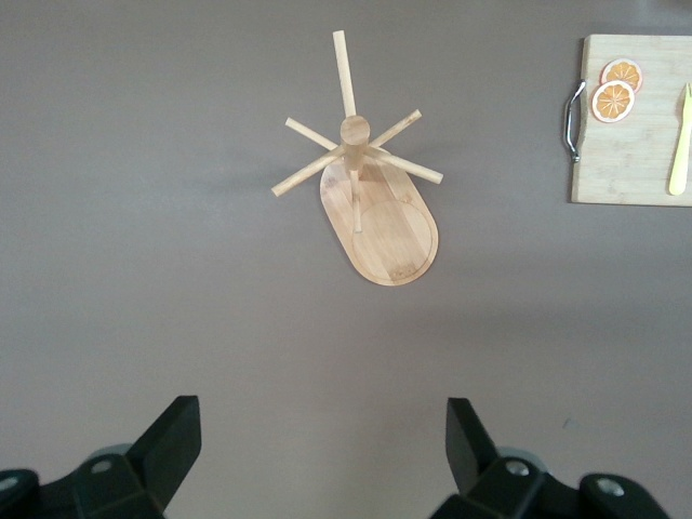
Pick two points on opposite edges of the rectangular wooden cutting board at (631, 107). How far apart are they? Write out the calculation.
True size ≈ 23.7 cm
Endpoints: (631, 36), (631, 203)
Size in pixels = 203 - 36 = 167 px
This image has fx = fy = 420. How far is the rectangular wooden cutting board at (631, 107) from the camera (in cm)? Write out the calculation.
Distance = focal length * true size / size in pixels = 420 * 23.7 / 167 = 59.6 cm
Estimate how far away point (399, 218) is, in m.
0.624
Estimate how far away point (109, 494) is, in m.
0.093
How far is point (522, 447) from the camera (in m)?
0.671
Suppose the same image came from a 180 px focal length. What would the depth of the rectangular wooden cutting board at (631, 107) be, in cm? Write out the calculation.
Distance = focal length * true size / size in pixels = 180 * 23.7 / 167 = 25.5 cm
